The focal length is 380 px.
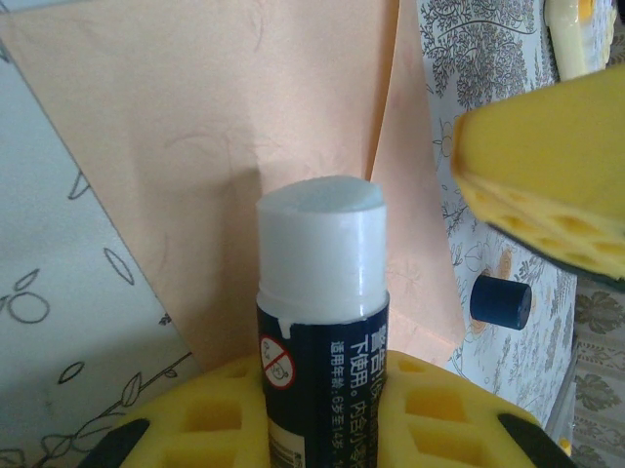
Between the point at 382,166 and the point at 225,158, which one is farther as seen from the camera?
the point at 382,166

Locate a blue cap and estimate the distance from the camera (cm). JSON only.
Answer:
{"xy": [500, 302], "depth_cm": 19.7}

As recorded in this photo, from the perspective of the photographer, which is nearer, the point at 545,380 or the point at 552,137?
the point at 552,137

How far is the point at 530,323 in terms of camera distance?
0.322m

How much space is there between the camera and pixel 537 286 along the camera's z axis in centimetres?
32.7

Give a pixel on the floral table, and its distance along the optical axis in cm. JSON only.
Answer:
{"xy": [60, 322], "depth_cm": 6.3}

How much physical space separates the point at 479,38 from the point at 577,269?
125mm

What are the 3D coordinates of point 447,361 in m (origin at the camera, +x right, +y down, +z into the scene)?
(0.066, 0.064, 0.190)

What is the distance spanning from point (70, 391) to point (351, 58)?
104 mm

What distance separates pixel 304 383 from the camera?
63 mm

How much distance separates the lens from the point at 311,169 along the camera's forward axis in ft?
0.332

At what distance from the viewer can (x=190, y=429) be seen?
6.4 centimetres

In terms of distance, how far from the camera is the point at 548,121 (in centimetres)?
7.6

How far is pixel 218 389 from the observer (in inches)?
2.90

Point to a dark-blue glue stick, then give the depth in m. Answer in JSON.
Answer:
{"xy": [319, 263], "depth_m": 0.059}

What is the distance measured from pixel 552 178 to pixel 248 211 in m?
0.064

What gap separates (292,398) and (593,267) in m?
0.088

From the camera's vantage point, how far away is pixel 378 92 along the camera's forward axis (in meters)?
0.121

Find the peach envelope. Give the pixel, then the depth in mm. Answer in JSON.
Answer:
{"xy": [195, 147], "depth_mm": 77}

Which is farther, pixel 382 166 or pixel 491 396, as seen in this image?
pixel 382 166

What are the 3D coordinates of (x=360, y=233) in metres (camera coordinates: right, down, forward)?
(0.007, 0.000, 0.060)
